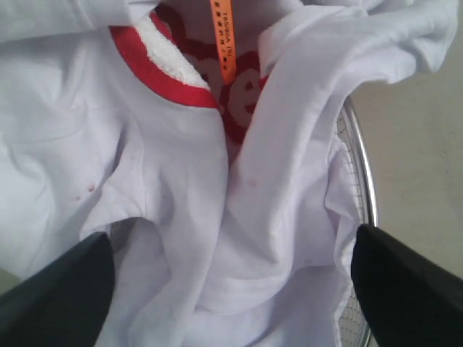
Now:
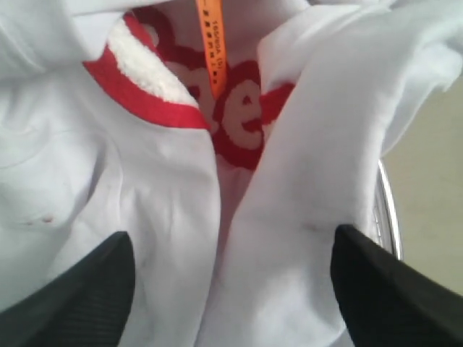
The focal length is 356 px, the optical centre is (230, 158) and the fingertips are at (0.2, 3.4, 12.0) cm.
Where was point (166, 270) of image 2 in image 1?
[182, 225]
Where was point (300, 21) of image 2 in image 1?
[293, 18]
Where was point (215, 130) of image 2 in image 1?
[222, 112]
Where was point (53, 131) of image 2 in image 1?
[89, 108]
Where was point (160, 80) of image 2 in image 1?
[180, 67]
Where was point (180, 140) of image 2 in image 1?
[196, 117]
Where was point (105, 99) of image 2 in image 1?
[135, 81]
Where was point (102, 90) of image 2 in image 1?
[133, 74]
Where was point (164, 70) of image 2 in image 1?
[183, 59]
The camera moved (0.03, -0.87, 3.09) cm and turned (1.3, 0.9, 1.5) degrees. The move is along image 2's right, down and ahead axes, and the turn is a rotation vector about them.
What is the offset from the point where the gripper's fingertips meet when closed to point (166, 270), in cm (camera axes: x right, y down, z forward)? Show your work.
In image 1: (182, 225)
Lens distortion: small
With the camera's turn undone = (182, 225) rotated by (-1.3, -0.9, -1.5) degrees = (178, 235)
Disparity in y = 235 - 270 = -35 px
Pixels from centre = 235 - 158 = 77 px
Depth = (focal length * move down - pixels from centre * move ahead) / disparity = (356 * (-0.87) - 77 * 3.09) / (-35) = (-309.72 - 237.93) / (-35) = -547.65 / (-35) = 15.6 cm
Right of the camera = (x - centre x) * depth / focal length = (166 - 230) * 15.6 / 356 = -2.8 cm
Down from the camera = (y - centre y) * depth / focal length = (270 - 158) * 15.6 / 356 = 4.9 cm
Offset = (right, down, depth) - fingertips = (-2.8, 4.9, 15.6) - (0.2, 3.4, 12.0) = (-3.0, 1.5, 3.6) cm
Between the fingers? no
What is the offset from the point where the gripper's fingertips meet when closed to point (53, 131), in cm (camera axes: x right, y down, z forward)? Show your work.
In image 1: (89, 108)
Lens distortion: small
With the camera's turn undone = (89, 108) rotated by (-1.3, -0.9, -1.5) degrees = (82, 120)
Disparity in x = 82 - 53 = 29 px
Pixels from centre = 82 - 230 = -148 px
Depth = (focal length * move right - pixels from centre * move ahead) / disparity = (356 * 0.03 - (-148) * 3.09) / 29 = (10.68 - (-457.32)) / 29 = 468 / 29 = 16.1 cm
Right of the camera = (x - centre x) * depth / focal length = (53 - 230) * 16.1 / 356 = -8.0 cm
Down from the camera = (y - centre y) * depth / focal length = (131 - 158) * 16.1 / 356 = -1.2 cm
Offset = (right, down, depth) - fingertips = (-8.0, -1.2, 16.1) - (0.2, 3.4, 12.0) = (-8.2, -4.6, 4.1) cm
Between the fingers? no
